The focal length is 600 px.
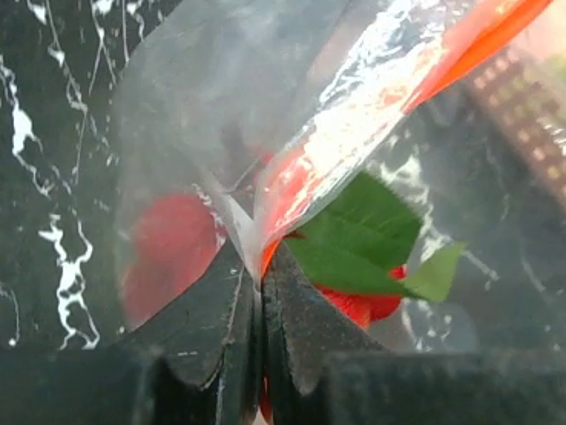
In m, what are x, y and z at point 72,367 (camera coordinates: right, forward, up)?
(-0.012, 0.033, -0.008)

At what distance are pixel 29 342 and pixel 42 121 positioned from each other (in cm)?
13.2

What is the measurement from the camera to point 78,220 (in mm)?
359

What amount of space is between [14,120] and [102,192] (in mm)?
71

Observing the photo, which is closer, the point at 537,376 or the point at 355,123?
the point at 537,376

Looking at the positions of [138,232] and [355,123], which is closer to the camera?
[355,123]

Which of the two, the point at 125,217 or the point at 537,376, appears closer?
the point at 537,376

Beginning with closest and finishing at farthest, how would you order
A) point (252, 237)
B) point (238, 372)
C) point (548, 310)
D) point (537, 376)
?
point (537, 376) → point (238, 372) → point (252, 237) → point (548, 310)

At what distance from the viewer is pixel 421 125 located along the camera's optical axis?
403mm

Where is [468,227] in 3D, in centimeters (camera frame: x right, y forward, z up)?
(12.0, 39.6, -0.9)

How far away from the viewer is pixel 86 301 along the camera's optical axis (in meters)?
0.352

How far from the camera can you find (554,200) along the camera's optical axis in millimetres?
406

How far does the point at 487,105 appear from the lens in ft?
1.307

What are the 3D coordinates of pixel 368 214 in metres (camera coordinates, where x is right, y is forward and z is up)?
(0.034, 0.242, 0.000)

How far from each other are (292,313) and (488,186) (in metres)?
0.339

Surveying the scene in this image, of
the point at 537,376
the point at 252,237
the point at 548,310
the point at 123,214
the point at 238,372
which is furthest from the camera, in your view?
the point at 548,310

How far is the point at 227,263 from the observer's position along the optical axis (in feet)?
0.392

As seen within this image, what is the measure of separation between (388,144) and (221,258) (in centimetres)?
29.1

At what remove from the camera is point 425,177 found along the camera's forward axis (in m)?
0.398

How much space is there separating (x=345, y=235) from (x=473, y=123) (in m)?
0.213

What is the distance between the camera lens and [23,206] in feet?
1.167

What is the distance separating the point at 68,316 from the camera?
349mm

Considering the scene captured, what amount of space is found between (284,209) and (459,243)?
0.288 meters
